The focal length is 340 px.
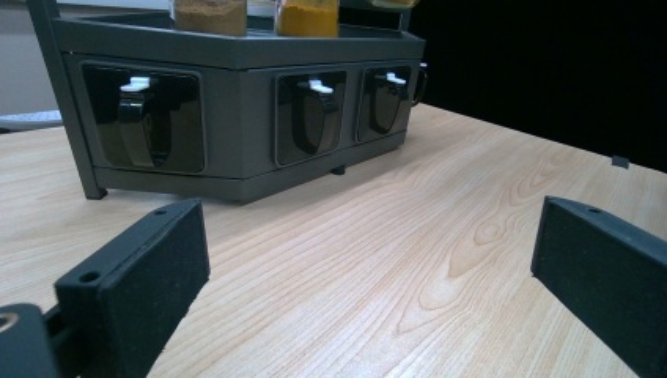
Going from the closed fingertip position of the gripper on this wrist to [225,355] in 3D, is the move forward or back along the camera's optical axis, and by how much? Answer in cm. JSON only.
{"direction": "forward", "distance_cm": 8.8}

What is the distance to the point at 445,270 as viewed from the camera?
291 millimetres

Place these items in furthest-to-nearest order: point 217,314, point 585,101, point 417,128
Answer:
point 585,101
point 417,128
point 217,314

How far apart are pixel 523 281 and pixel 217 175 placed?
286mm

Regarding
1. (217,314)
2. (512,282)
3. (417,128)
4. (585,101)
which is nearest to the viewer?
(217,314)

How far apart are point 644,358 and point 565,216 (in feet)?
0.11

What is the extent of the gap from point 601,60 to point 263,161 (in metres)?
0.90

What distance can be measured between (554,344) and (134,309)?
266 mm

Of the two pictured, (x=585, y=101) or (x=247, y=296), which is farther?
(x=585, y=101)

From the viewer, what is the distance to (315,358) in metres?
0.20

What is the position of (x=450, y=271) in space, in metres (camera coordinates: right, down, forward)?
(0.099, 0.069, 0.289)

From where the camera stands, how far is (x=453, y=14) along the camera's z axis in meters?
1.07

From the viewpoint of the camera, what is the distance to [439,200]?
0.39m

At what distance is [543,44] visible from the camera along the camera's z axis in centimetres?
89.6

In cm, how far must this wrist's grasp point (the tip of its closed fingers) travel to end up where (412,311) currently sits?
16.2

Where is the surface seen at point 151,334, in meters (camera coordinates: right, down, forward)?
(-0.037, 0.030, 0.069)

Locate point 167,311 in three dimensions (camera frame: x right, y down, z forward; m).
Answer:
(-0.037, 0.027, 0.076)

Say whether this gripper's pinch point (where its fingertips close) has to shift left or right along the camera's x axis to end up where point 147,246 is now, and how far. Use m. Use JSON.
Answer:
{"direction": "left", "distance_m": 0.048}

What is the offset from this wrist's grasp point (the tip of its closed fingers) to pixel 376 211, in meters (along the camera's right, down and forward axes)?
(0.036, 0.016, 0.248)

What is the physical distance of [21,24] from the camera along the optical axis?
1.09 m

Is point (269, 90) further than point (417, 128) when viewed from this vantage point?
No

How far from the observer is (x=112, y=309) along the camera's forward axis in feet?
0.19

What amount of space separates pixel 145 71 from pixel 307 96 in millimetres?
138

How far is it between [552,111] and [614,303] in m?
1.01

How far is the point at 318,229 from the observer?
326mm

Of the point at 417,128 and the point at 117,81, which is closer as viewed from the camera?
the point at 117,81

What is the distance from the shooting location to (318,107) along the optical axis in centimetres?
33.3
